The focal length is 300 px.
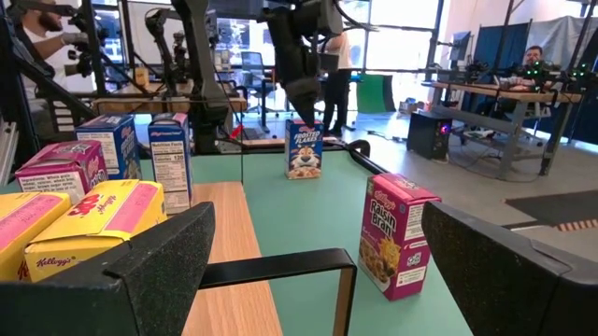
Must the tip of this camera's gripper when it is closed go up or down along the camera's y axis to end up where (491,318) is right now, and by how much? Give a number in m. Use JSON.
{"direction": "down", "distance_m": 0.020}

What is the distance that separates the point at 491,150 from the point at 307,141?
378.0 centimetres

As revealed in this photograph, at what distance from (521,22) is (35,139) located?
5390 millimetres

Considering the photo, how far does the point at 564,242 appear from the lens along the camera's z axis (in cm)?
212.2

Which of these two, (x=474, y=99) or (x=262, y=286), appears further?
(x=474, y=99)

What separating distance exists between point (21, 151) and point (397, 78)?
5363mm

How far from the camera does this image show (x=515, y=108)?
3.243 metres

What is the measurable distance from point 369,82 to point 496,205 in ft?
10.319

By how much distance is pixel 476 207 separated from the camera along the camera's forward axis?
2.559 m

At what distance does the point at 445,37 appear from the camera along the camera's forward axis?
4694 millimetres

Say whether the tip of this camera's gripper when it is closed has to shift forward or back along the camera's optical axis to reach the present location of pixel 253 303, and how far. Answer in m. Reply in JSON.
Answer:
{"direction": "forward", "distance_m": 0.143}

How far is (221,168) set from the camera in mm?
680

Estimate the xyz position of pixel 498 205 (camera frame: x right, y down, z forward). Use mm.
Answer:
(1746, 331, 2612)

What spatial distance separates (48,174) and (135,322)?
21.6cm

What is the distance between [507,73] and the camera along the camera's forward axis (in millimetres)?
3531

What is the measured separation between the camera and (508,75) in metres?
3.611

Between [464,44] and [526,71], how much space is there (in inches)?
51.59

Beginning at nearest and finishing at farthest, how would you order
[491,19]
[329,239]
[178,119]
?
[178,119] → [329,239] → [491,19]

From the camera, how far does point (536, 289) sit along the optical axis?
0.063 m

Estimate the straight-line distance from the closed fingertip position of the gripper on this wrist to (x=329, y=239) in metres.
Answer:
0.349

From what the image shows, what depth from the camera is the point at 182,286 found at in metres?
0.083

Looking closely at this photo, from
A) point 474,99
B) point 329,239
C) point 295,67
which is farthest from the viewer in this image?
point 474,99

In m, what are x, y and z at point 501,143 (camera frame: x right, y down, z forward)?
(2.436, -0.290, 3.594)

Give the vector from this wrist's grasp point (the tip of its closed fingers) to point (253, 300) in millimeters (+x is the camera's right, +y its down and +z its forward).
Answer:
(-47, 94, 147)

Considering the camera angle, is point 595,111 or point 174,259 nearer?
point 174,259

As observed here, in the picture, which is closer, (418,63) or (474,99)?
(474,99)

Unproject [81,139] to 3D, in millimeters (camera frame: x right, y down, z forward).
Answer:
(-226, -29, 317)
